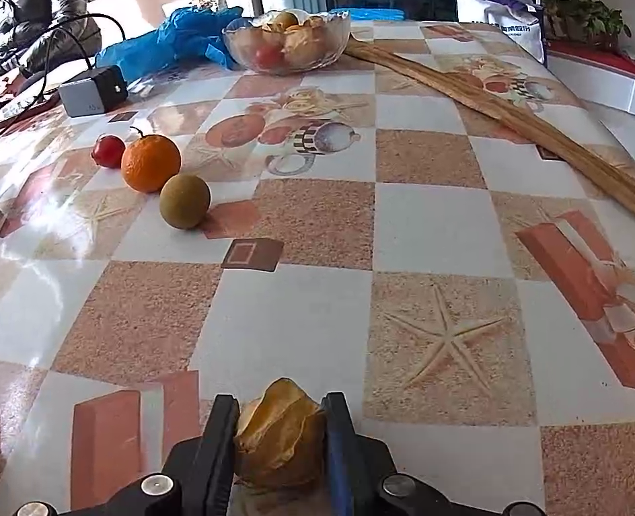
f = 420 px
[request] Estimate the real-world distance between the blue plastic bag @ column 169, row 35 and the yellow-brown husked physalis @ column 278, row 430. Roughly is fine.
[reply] 43 centimeters
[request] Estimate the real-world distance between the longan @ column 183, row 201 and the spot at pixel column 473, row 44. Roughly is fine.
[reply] 40 centimeters
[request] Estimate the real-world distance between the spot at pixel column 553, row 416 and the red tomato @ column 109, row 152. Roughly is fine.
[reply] 29 centimeters
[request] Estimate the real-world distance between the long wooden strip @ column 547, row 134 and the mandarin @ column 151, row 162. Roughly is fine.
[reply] 24 centimeters
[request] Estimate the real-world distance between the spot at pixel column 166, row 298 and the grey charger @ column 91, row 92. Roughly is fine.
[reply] 29 centimeters
